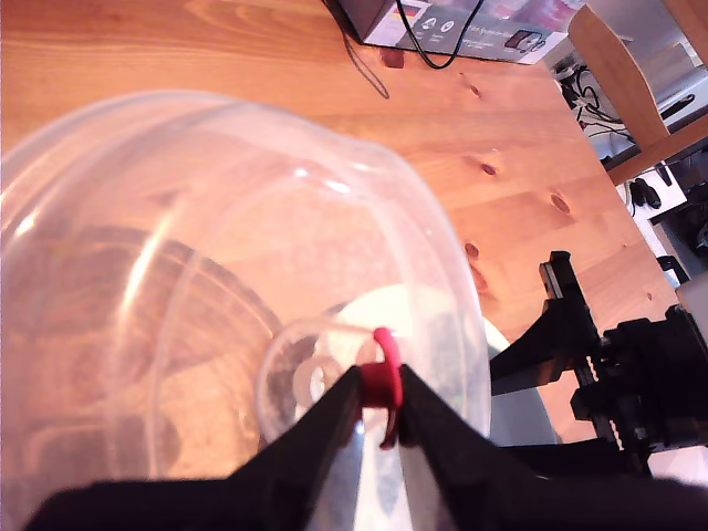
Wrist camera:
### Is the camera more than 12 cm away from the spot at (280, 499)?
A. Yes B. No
B

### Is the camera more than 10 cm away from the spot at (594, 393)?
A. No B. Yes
B

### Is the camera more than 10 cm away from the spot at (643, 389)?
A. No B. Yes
B

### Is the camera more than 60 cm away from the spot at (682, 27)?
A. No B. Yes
B

